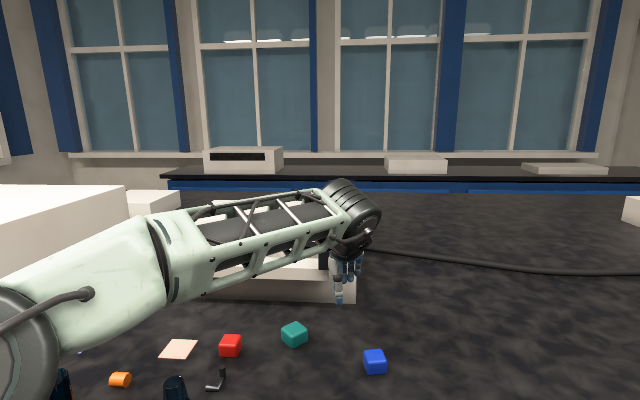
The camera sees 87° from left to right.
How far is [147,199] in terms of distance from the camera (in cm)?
143.3

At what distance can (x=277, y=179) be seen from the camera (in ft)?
9.684

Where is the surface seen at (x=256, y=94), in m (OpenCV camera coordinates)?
(-0.711, -1.181, 3.766)

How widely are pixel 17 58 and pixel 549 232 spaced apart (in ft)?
16.626

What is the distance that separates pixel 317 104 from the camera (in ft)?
12.188

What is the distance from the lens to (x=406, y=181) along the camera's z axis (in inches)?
114.73

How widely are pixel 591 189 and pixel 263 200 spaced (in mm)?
3305

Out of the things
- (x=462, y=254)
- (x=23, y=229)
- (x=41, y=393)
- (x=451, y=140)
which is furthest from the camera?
(x=451, y=140)

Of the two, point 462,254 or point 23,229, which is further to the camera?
point 462,254

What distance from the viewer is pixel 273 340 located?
64.7 cm

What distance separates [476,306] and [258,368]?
0.492 meters

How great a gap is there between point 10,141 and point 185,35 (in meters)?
2.175

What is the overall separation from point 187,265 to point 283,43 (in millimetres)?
3758

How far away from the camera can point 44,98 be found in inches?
157.00

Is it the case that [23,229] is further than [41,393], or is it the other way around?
[23,229]

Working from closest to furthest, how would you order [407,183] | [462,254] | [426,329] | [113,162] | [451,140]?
[426,329]
[462,254]
[407,183]
[451,140]
[113,162]

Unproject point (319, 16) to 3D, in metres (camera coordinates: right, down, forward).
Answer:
(-0.005, -2.017, 3.700)

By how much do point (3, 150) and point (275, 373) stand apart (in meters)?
4.327

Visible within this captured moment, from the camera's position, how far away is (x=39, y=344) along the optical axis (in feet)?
0.672

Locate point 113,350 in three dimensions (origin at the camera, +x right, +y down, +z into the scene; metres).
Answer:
(-0.383, 0.279, 0.624)

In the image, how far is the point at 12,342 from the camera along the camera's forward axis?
198 mm

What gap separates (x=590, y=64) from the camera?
340.8 centimetres
